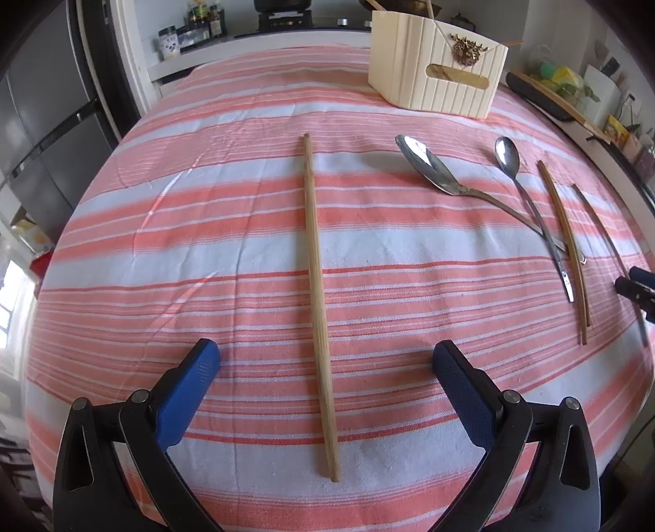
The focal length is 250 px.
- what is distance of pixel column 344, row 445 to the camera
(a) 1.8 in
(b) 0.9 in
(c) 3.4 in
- (c) 3.4 in
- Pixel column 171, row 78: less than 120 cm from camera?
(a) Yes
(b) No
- (a) Yes
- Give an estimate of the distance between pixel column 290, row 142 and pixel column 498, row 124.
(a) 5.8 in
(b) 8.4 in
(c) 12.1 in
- (c) 12.1 in
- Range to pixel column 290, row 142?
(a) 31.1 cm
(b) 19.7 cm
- (b) 19.7 cm
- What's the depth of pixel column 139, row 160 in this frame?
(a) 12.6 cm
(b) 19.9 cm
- (b) 19.9 cm
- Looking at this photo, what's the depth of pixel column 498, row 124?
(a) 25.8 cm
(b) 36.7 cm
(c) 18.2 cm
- (a) 25.8 cm
